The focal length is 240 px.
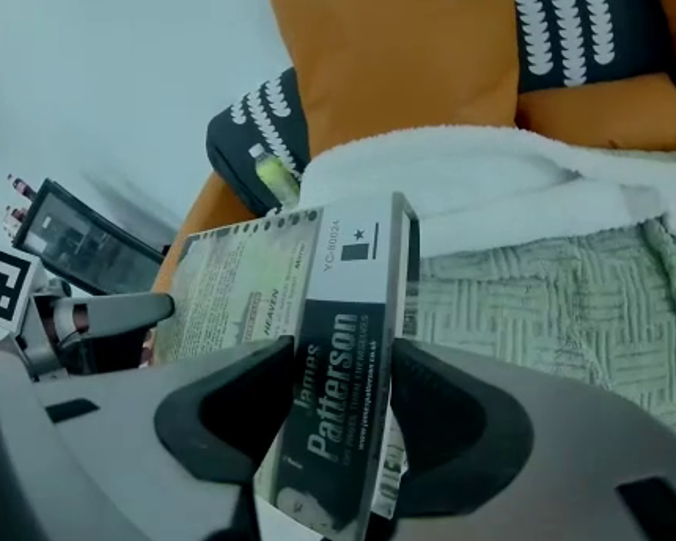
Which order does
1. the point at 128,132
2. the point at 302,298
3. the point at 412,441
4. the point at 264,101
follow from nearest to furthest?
the point at 412,441
the point at 302,298
the point at 264,101
the point at 128,132

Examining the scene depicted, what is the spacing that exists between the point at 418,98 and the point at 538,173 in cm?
18.2

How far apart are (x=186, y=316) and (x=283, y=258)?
0.366 ft

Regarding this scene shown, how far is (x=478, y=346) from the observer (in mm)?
282

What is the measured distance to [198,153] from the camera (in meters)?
0.710

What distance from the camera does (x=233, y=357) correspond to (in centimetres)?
8.9

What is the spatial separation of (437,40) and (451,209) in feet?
0.685

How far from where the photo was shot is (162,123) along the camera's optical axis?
596 millimetres

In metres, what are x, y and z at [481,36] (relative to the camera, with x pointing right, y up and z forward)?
(0.169, 0.259, 0.165)

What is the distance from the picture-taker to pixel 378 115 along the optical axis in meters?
0.251

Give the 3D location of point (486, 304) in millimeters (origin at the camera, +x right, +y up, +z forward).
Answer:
(196, -51, 291)

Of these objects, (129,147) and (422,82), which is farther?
(129,147)

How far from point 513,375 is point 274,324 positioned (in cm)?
11.7

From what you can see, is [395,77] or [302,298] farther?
[395,77]

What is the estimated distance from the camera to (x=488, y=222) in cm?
27.1

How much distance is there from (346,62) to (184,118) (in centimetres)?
64.4

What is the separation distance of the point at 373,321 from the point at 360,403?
0.040 meters

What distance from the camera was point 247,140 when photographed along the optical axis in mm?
537

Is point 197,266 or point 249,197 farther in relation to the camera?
point 249,197

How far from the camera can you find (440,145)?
0.235 meters

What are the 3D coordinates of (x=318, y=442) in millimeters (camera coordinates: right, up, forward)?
(-10, -90, 114)

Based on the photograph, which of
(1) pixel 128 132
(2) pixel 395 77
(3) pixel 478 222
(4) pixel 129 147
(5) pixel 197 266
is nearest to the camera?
(5) pixel 197 266

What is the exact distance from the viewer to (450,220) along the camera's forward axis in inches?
11.26
